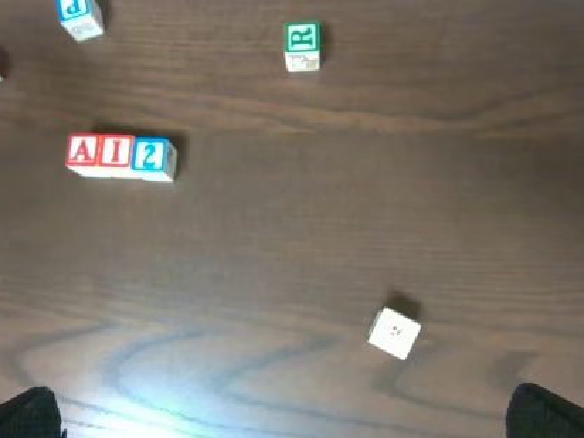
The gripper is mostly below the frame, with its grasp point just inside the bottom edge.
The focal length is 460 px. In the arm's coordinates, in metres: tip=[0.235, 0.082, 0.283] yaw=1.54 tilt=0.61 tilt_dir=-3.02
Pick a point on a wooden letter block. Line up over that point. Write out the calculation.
Wooden letter block: pixel (301, 30)
Going straight down, the gripper lands at: (313, 355)
Error right in the picture: about -0.008 m
Error up in the picture: about 0.273 m
Picture right, in the arm's axes = (cos(yaw), sin(yaw)) = (cos(1.54), sin(1.54)) = (0.031, 1.000)
Picture up, in the arm's axes = (-sin(yaw), cos(yaw)) = (-1.000, 0.031)
Move = error right * picture right + error up * picture up = -0.008 * (0.031, 1.000) + 0.273 * (-1.000, 0.031) = (-0.273, 0.000) m
Target = tip + move = (0.235, 0.082) + (-0.273, 0.000) = (-0.038, 0.082) m
Length of the move = sqrt((-0.273)^2 + 0.000^2) = 0.273 m
Lined up before moving (within 0.02 m)? 0.273 >= 0.02, so no
